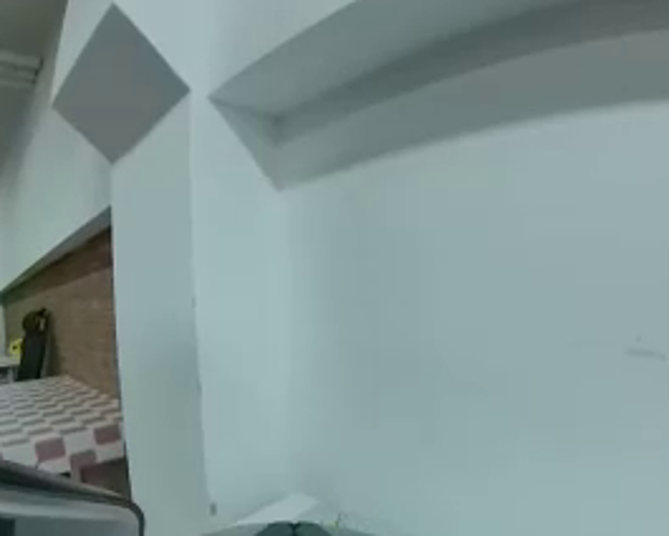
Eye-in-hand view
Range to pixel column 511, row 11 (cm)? About 46.7 cm
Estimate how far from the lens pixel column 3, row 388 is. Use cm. About 143.8 cm
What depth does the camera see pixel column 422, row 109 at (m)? About 0.575 m
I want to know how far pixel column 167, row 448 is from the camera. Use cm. About 65.3 cm
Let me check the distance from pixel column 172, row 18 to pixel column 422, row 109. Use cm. About 46.4 cm
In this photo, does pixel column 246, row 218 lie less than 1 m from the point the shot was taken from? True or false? True
